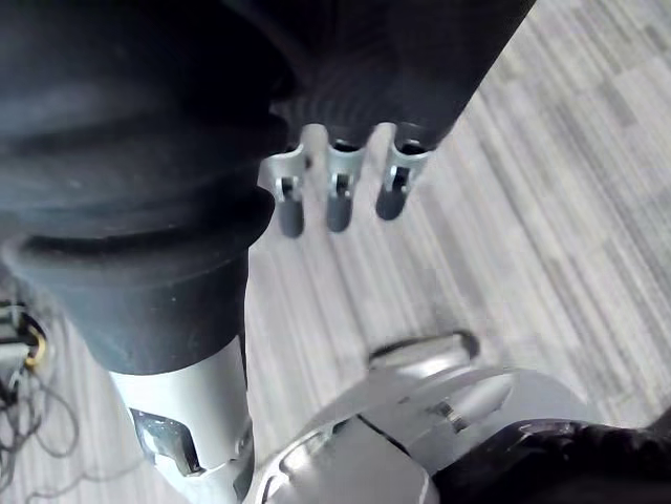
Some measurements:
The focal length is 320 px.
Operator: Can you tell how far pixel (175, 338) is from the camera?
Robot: 6.5 centimeters
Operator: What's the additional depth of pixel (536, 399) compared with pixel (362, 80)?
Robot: 8.2 centimeters
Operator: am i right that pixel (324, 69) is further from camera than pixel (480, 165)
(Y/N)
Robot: N
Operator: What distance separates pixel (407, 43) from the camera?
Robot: 7.3 centimeters
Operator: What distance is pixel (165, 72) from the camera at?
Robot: 4.4 centimeters
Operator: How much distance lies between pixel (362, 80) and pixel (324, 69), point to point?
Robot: 1.3 centimeters
